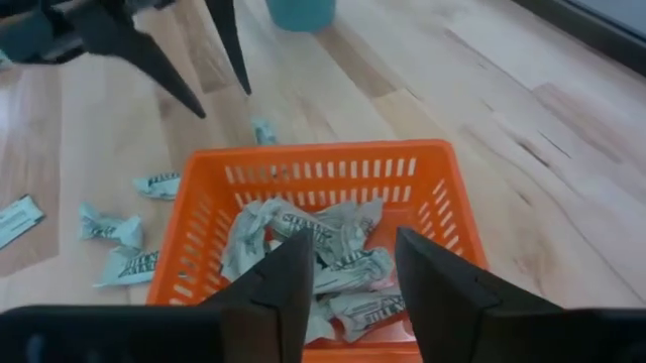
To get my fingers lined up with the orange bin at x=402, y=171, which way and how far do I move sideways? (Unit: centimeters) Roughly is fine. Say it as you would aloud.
Four centimetres to the right.

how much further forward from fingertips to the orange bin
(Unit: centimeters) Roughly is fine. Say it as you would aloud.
Ten centimetres.

